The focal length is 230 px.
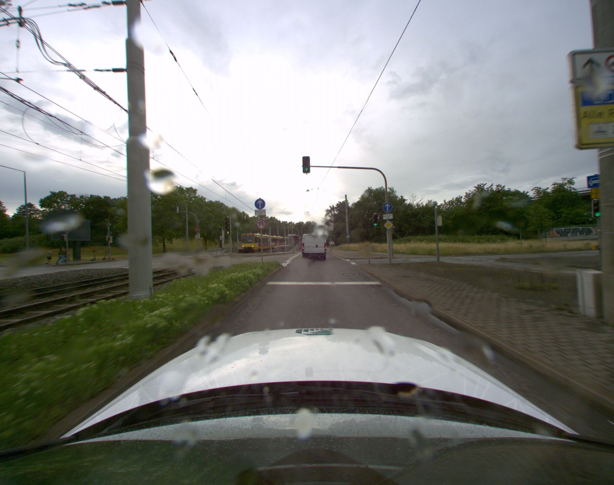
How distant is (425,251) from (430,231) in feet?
78.9

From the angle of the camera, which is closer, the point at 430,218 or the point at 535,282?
the point at 535,282

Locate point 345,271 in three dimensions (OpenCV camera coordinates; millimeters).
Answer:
(1698, 1470, 11422)

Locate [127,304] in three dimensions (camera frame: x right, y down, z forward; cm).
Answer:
(-353, 119, 440)

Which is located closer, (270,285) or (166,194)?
(270,285)

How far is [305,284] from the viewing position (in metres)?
8.00

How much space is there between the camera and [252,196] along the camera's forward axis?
41.6 ft

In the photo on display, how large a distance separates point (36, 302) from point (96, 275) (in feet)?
25.1

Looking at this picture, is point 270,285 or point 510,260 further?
point 510,260

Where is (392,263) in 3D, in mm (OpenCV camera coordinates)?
(4811, 1304, 13650)

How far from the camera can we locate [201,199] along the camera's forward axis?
6603 cm

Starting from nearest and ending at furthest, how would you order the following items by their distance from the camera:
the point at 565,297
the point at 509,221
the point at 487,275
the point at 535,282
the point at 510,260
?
the point at 565,297 < the point at 535,282 < the point at 487,275 < the point at 510,260 < the point at 509,221

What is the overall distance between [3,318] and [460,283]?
1222cm

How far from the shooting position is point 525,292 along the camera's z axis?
6.00 metres

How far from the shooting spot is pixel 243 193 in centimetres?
1240

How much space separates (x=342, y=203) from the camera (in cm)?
6621

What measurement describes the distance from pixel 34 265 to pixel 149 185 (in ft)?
97.1

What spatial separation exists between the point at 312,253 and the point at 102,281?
12.5m

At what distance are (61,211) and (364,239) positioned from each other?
74975 mm

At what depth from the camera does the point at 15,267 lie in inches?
847

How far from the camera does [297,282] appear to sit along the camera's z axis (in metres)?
8.22

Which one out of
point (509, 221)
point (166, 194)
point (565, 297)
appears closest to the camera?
point (565, 297)

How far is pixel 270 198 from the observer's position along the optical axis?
1283cm
